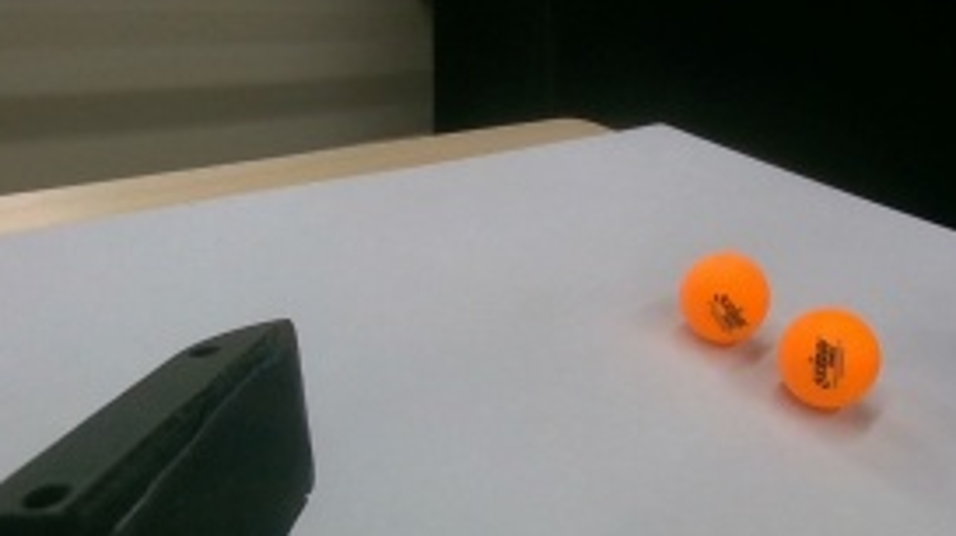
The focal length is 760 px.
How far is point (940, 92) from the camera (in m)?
0.869
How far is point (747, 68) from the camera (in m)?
1.075
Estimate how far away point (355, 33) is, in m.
1.627
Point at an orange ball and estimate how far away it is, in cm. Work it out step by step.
Pixel: (726, 289)
Endpoints: (724, 253), (724, 341)
Span in pixels = 341 - 253 = 88 px
Physical span: about 3.8 cm
Depth = focal length * physical span / span in pixels = 760 * 3.8 / 88 = 32.8 cm
